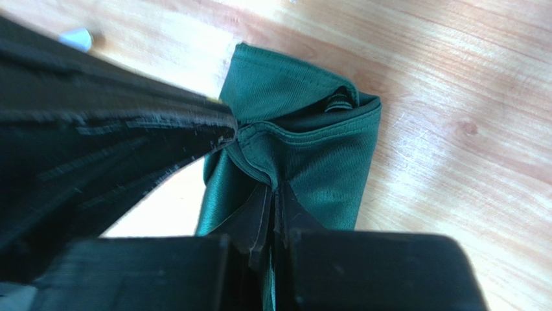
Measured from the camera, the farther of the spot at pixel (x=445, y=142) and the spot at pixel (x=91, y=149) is the spot at pixel (x=445, y=142).
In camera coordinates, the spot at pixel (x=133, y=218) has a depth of 22 centimeters.
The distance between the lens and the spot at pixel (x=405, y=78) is 14 centimeters.
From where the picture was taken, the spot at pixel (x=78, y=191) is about 8 centimeters away.
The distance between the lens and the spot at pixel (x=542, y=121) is 12 centimeters.
